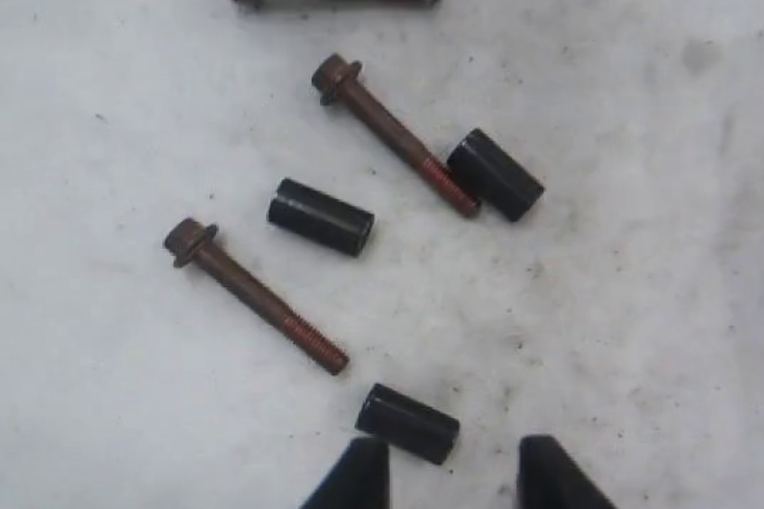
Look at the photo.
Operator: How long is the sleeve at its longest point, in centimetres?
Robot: ~3.5 cm
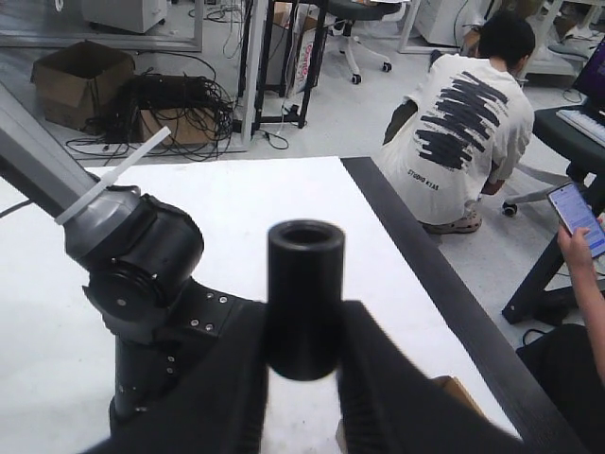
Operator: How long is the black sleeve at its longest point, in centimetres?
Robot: ~3.7 cm
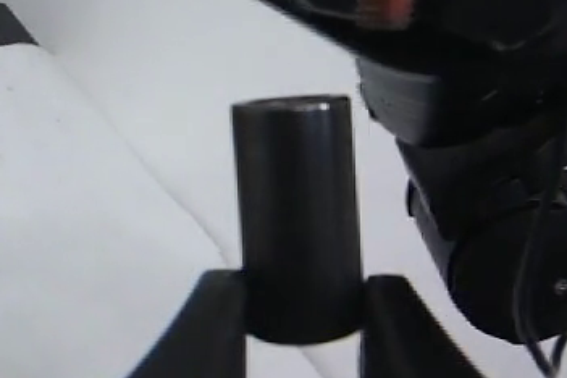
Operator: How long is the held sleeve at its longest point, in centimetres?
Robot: ~3.4 cm
